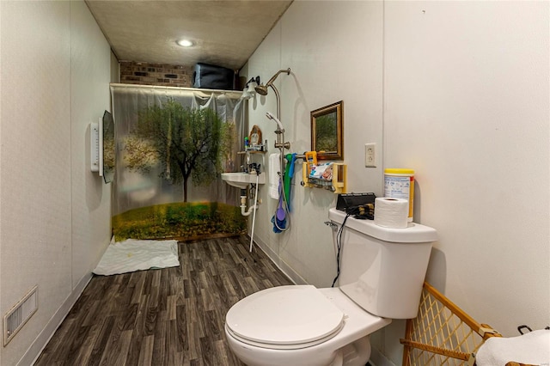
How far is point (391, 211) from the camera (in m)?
1.14
